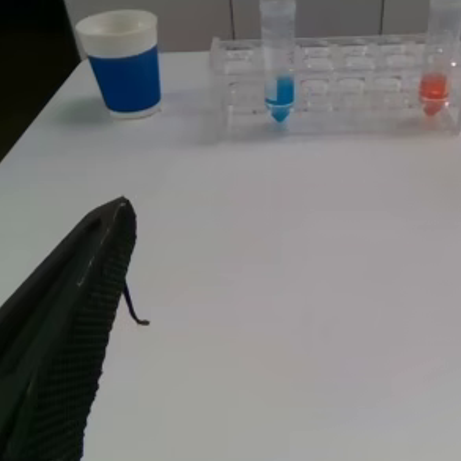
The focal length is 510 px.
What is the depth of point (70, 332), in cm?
8.3
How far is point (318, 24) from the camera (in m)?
1.36
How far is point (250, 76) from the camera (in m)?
0.47
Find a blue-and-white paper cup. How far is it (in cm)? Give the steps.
Pixel: (137, 88)
Edge pixels: (115, 11), (121, 117)
Span in pixels = √((121 − 115)² + (117 − 11)²) = 106 px
Physical span ≈ 10.6 cm
Depth = focal length × physical span ÷ span in pixels = 510 × 10.6 ÷ 106 = 51.0 cm
